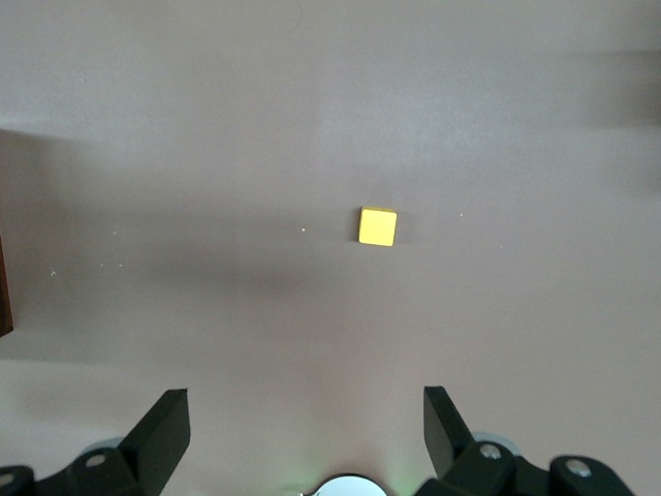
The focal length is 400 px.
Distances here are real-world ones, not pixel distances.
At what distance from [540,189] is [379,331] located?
332mm

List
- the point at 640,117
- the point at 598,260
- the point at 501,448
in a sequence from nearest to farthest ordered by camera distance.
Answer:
the point at 501,448
the point at 640,117
the point at 598,260

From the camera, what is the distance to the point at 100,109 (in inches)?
23.96

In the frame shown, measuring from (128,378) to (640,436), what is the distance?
0.899m

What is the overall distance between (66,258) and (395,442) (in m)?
0.651

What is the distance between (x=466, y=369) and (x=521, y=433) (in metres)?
0.159

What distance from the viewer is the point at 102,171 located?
63.0 cm

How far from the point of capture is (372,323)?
0.662m

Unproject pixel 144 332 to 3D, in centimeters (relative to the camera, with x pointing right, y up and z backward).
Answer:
(-32.9, -14.3, -69.1)

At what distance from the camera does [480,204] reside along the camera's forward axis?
0.607m

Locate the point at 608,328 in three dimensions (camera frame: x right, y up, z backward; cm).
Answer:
(44.5, -12.6, -63.8)

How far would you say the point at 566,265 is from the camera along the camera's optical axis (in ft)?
2.033

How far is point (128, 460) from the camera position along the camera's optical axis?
0.111m

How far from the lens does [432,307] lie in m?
0.649

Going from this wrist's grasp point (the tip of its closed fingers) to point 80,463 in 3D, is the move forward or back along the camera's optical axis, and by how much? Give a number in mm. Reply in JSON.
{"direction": "back", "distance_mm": 61}

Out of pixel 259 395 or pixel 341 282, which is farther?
pixel 259 395

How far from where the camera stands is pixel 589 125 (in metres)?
0.572

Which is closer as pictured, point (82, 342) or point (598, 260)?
point (598, 260)

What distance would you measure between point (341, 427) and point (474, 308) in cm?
31.4

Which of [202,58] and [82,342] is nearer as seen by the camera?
[202,58]

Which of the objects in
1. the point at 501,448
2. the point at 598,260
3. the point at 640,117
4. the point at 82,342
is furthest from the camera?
the point at 82,342

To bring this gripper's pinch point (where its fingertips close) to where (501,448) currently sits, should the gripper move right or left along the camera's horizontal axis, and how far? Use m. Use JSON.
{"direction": "right", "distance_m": 0.055}

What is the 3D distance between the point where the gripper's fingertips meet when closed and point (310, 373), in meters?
0.548

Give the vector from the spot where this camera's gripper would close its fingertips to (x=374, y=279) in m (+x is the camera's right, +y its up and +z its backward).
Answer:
(0.077, 0.012, -0.481)

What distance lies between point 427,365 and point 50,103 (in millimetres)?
731

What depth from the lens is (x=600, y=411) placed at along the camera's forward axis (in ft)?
2.204

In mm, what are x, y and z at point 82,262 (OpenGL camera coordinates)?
(-424, -23, -669)
